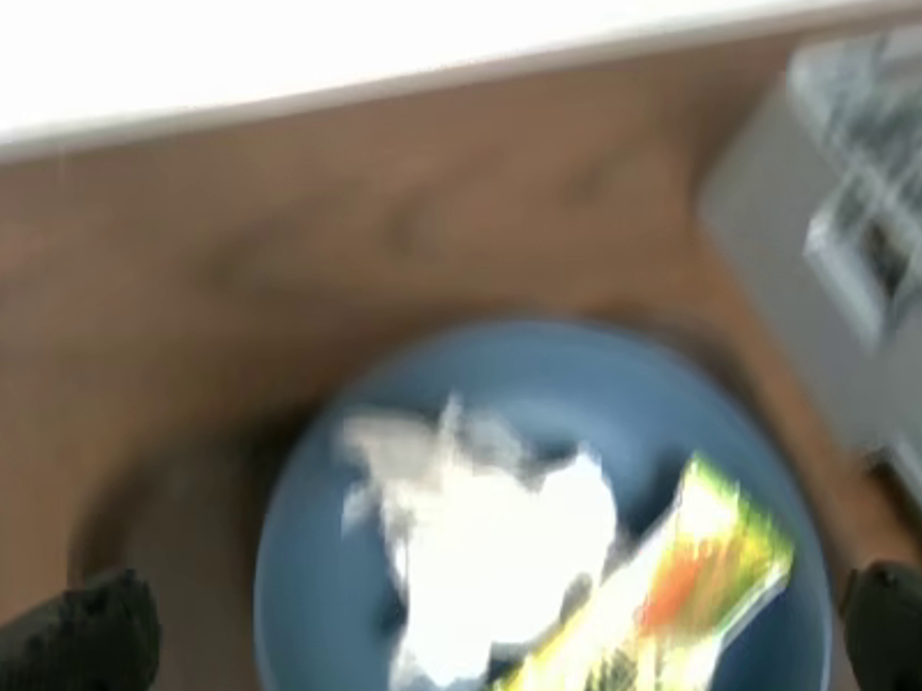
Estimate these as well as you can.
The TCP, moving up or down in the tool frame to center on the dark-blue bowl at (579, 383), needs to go 8.4 cm down.
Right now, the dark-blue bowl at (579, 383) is 22.5 cm from the gripper tips.
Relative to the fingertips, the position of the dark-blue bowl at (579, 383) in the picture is higher.
